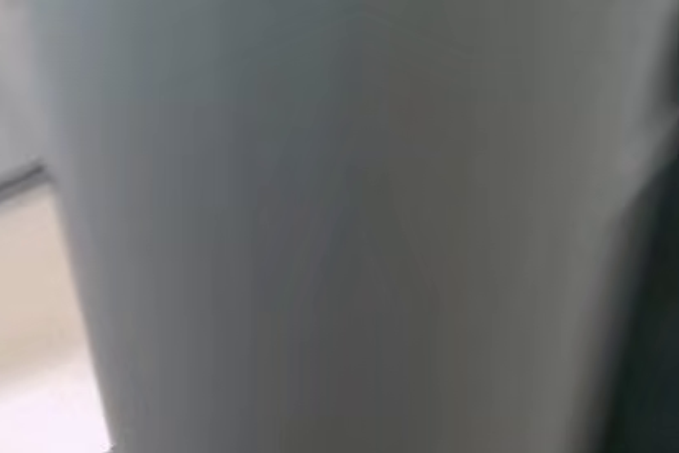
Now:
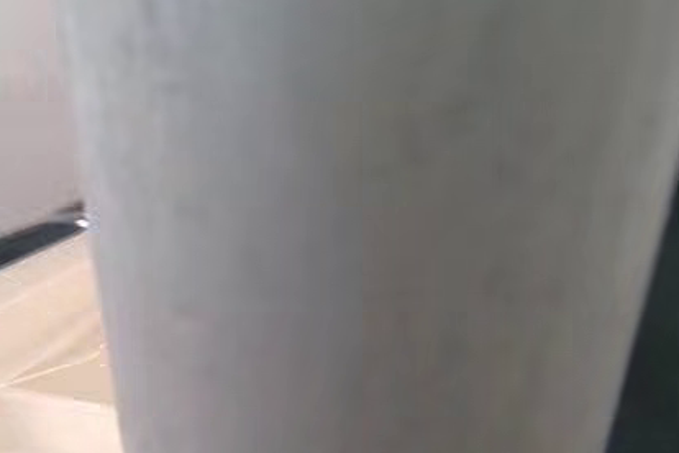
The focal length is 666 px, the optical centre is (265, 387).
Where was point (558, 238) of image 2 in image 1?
out of view
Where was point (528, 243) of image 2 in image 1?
out of view
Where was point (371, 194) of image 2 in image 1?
out of view
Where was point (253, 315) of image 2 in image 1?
out of view
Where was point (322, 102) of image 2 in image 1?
out of view
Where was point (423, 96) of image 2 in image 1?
out of view
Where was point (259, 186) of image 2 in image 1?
out of view
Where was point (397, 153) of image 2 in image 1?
out of view
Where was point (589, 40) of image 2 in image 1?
out of view
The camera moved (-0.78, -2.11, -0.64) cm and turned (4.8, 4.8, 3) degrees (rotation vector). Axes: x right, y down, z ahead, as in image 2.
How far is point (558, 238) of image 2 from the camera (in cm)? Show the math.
In image 1: out of view, so can't triangulate
Depth by eye ≈ 4.8 cm
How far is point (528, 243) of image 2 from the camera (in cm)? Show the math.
In image 1: out of view, so can't triangulate
Depth by eye ≈ 4.8 cm
